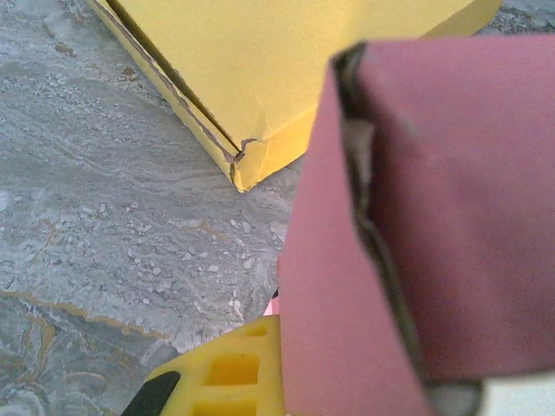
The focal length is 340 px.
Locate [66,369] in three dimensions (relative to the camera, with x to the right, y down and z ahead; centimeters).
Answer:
(-8.6, 6.5, 13.5)

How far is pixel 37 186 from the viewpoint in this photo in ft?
0.499

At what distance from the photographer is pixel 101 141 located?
6.37 inches

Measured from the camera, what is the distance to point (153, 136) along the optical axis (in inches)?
6.54

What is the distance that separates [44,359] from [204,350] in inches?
4.17

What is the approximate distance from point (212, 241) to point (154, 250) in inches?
1.02

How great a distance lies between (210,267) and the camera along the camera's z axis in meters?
0.153

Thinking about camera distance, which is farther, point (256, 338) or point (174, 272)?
point (174, 272)

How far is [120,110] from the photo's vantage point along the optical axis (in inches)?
6.58

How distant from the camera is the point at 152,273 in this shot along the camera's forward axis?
0.489ft

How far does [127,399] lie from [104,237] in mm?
68

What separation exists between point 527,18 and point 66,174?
29.2 cm

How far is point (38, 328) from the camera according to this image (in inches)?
5.41

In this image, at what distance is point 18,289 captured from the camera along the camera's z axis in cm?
14.0

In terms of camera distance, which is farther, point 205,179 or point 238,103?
point 205,179

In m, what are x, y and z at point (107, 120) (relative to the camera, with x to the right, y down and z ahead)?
(-0.085, -0.043, 0.165)
